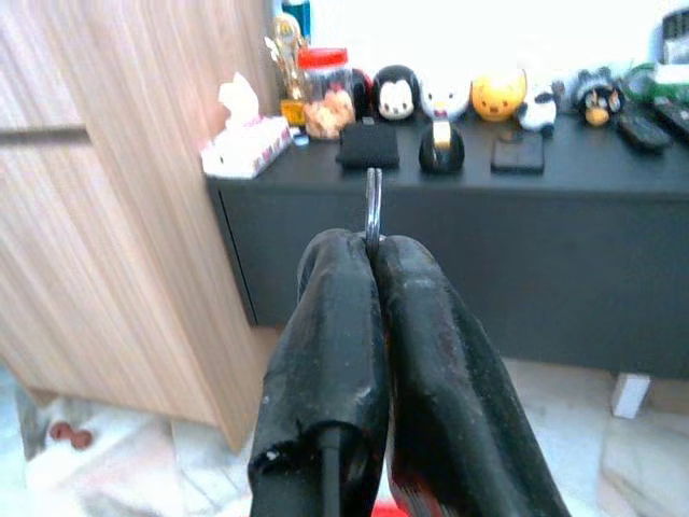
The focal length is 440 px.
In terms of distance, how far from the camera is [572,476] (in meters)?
0.80

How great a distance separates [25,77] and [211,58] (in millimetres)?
301

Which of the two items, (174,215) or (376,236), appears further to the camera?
(174,215)

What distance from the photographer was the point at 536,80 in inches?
34.14

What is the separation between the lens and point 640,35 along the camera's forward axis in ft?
2.57

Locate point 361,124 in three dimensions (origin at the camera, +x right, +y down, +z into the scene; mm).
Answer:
(38, -243, 804)

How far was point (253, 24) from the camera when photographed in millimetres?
845

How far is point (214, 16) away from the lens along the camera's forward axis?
2.400ft

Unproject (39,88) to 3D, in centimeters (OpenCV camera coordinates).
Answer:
(-35.9, -19.7, 51.0)

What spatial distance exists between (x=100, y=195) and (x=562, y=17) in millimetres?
859

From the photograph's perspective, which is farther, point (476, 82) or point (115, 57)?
point (476, 82)

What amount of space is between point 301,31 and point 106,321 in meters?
0.68

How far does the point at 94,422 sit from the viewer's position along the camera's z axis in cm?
101.4

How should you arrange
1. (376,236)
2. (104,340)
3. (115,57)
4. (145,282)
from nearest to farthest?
1. (376,236)
2. (115,57)
3. (145,282)
4. (104,340)

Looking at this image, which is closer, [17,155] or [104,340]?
[17,155]

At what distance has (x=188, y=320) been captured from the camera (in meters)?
0.73

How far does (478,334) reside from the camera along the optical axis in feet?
0.21

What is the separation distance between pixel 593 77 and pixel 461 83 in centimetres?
24.5

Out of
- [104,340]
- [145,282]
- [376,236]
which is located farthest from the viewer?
[104,340]

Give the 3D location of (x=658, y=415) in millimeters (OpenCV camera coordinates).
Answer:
(654, 331, 872)

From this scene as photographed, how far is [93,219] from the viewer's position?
0.62 m

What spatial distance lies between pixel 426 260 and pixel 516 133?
2.412ft

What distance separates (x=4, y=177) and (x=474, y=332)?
0.76 metres
